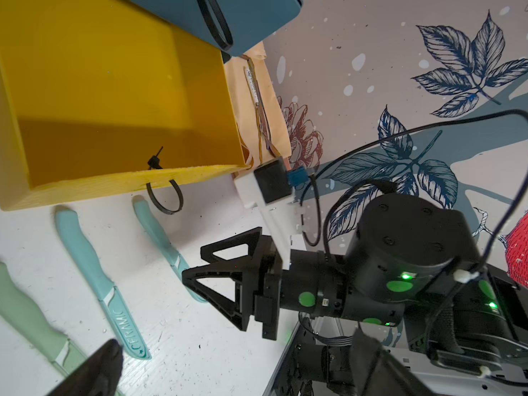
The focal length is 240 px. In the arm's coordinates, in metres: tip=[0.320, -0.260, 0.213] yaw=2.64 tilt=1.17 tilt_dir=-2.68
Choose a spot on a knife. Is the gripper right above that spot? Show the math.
Knife: at (14, 305)
Going straight down, the gripper lands at: (52, 331)
Offset right in the image ~ -0.030 m
Offset up in the image ~ 0.019 m
Image right, in the arm's axes = (cos(yaw), sin(yaw)) = (cos(2.64), sin(2.64)) = (-0.877, 0.481)
Image up, in the arm's axes = (-sin(yaw), cos(yaw)) = (-0.481, -0.877)
Move = offset right * image right + offset up * image up = -0.030 * (-0.877, 0.481) + 0.019 * (-0.481, -0.877) = (0.017, -0.031) m
New position = tip + move = (0.320, -0.260) + (0.017, -0.031) = (0.337, -0.291) m
Length of the move = sqrt(0.017**2 + (-0.031)**2) = 0.035 m
Lined up (within 0.02 m)? 0.035 >= 0.02, so no
